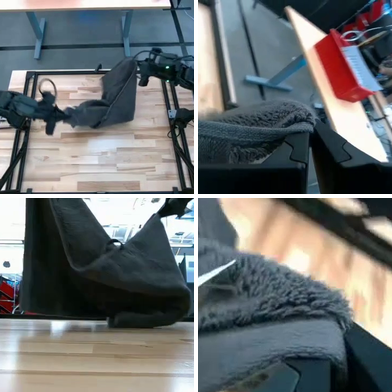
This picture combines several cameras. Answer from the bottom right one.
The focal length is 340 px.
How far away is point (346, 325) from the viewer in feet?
0.324

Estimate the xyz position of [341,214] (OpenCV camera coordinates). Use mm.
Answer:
(116, -203, 842)

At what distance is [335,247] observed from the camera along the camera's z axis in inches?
30.20

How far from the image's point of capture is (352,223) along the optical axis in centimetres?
84.0

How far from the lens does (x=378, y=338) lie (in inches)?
26.00

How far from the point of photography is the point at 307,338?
0.292 feet

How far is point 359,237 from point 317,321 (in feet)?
2.465

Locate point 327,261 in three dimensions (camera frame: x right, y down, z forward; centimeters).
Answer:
(7.0, -7.2, 72.0)

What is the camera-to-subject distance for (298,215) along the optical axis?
76.9cm

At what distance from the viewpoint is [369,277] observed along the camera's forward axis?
76.4 centimetres

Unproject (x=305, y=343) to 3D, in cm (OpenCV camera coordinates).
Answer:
(0.3, 1.2, 8.5)

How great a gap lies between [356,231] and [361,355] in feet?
2.552

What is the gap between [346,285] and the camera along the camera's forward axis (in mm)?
706

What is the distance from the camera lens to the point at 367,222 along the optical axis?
876 millimetres
